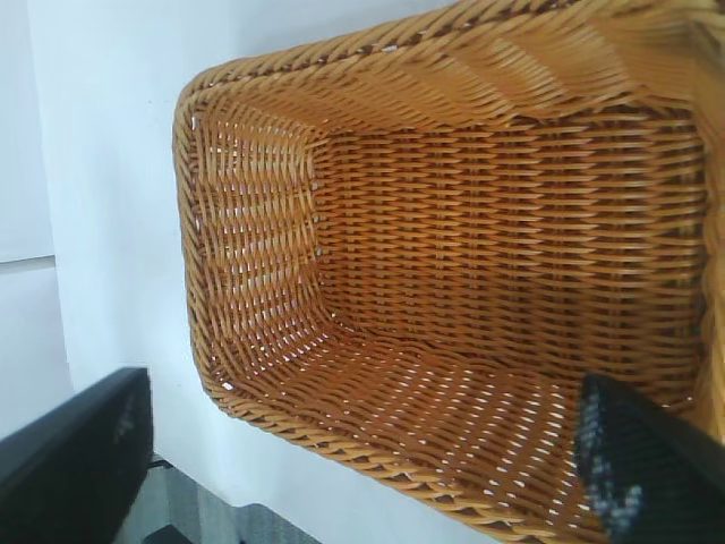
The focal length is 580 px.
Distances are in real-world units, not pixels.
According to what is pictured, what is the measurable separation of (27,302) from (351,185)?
1.818ft

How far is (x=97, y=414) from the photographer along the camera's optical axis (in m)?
0.098

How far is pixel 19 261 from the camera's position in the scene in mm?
698

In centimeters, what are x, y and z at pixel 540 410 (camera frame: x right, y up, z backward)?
(7.8, -6.8, -26.3)

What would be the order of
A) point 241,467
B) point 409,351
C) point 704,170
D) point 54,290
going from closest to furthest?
point 704,170, point 409,351, point 241,467, point 54,290

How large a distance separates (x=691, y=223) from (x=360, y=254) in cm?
17.6

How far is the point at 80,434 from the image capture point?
0.305ft

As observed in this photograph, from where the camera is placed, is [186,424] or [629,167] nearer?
[629,167]

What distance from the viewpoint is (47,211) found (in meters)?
0.705

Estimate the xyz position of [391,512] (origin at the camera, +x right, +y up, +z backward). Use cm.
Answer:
(1.6, -16.5, -38.3)

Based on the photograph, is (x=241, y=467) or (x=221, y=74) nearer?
(x=221, y=74)

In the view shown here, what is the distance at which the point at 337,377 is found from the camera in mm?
322

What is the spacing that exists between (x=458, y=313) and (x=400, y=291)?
0.040 meters

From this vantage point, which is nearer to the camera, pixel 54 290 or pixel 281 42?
pixel 281 42

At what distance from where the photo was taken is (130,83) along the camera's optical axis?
1.688 feet

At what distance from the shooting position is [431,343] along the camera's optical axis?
0.325 m

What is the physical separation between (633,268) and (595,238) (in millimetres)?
20

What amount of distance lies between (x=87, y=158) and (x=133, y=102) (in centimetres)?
11.6

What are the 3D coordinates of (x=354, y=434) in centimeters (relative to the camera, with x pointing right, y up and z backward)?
(-0.6, -8.1, -27.0)

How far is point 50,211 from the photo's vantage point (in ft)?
2.249

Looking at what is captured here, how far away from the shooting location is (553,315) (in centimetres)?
27.4

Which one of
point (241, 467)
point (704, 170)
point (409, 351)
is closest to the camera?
point (704, 170)

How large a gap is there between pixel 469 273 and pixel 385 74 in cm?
11.5
